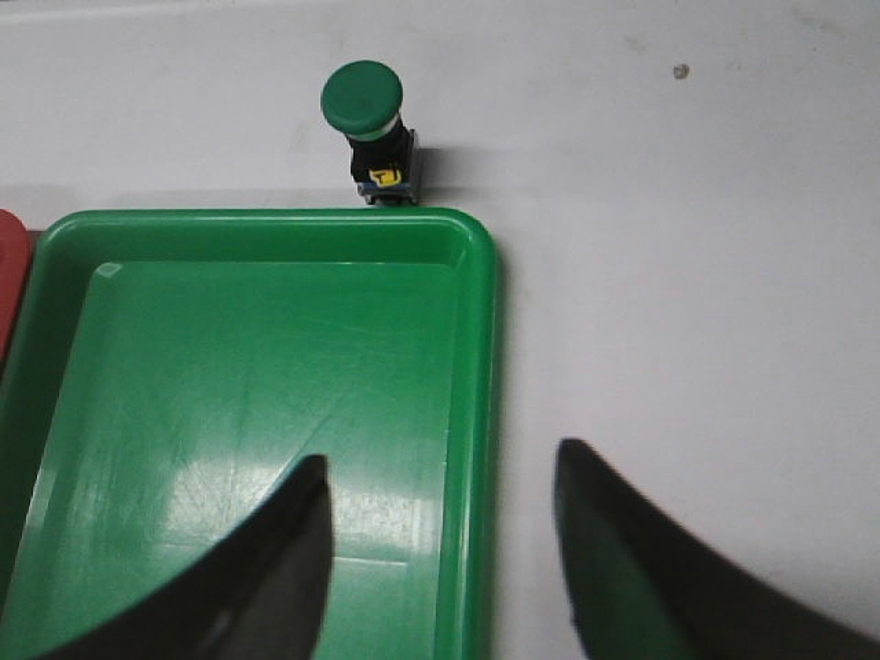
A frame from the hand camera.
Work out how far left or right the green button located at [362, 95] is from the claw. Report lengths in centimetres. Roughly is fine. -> 4 centimetres left
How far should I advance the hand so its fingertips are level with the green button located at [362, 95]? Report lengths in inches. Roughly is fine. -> 9 inches
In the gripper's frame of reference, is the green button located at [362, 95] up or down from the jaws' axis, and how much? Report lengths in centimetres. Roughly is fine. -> 6 centimetres up
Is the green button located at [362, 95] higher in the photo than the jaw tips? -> yes
